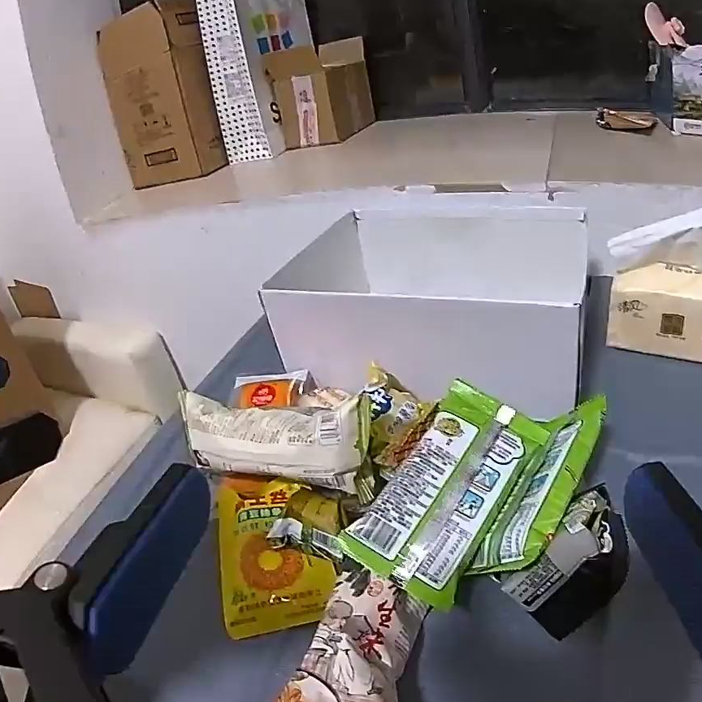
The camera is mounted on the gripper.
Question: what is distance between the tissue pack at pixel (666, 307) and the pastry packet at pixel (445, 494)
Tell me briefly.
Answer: Looks like 280 millimeters.

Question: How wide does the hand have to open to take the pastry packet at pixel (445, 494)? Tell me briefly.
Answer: About 68 millimeters across.

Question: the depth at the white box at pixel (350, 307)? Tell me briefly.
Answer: Maybe 415 millimeters.

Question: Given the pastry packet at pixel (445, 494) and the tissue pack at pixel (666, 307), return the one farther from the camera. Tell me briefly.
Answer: The tissue pack is further away.

